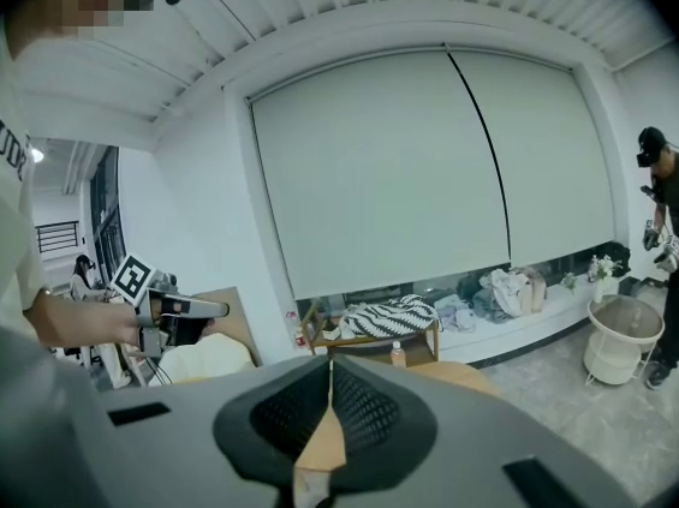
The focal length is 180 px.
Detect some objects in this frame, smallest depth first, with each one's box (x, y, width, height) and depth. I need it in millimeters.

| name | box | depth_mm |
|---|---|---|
| plastic bottle | [391, 341, 15, 28] | 754 |
| black and white striped cloth | [343, 294, 96, 45] | 825 |
| white roller blind | [254, 53, 253, 246] | 1152 |

